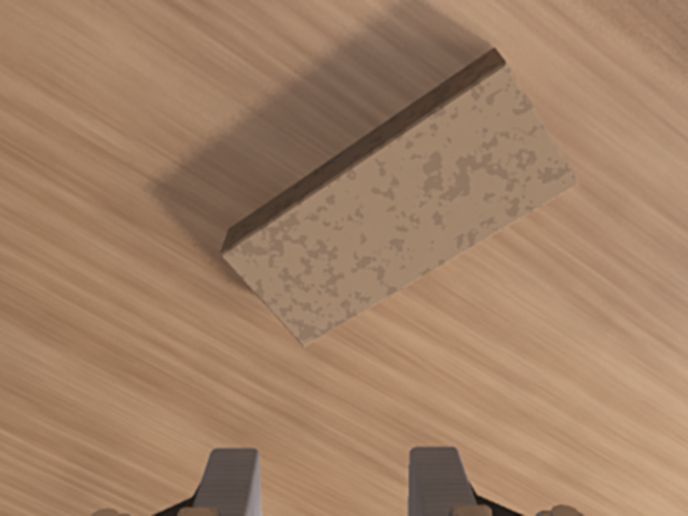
Prompt: Does the robot need to move its hand up or down, as its camera sees things, to point at the box at <400, 201>? Tell me briefly.
Response: It has to go up to point at the box at <400, 201>.

Prompt: Does the robot need to move its hand up or down, as its camera sees things, to point at the spot at pixel <435, 134>? Tell me briefly.
Response: It has to go up to point at the spot at pixel <435, 134>.

Prompt: Does the robot need to move its hand up or down, as its camera sees things, to point at the spot at pixel <211, 214>? Tell me briefly.
Response: It has to go up to point at the spot at pixel <211, 214>.

Prompt: In order to align with the box at <400, 201>, should the arm translate left or right? Tell me briefly.
Response: It's right for the box at <400, 201>.

